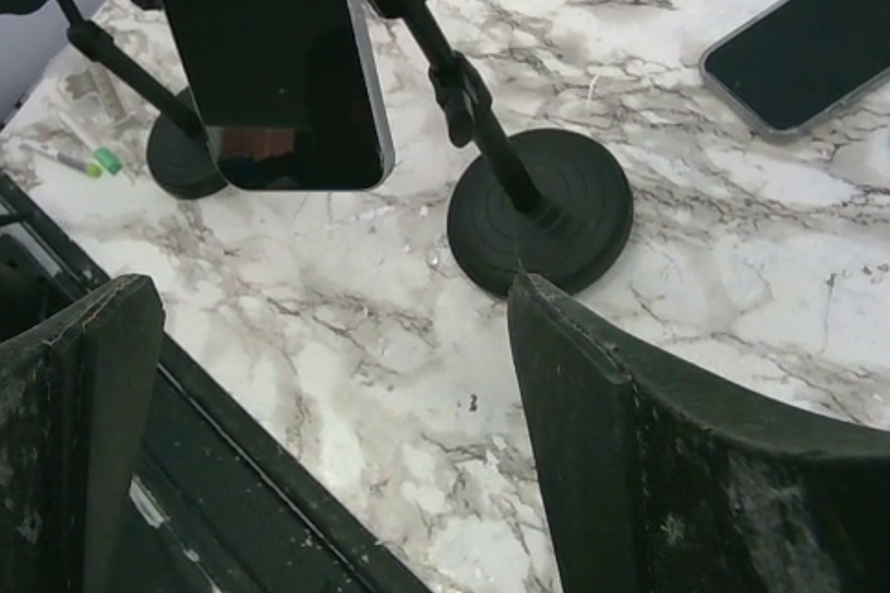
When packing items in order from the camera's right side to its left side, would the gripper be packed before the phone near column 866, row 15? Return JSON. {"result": "no"}
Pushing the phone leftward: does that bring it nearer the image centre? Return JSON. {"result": "yes"}
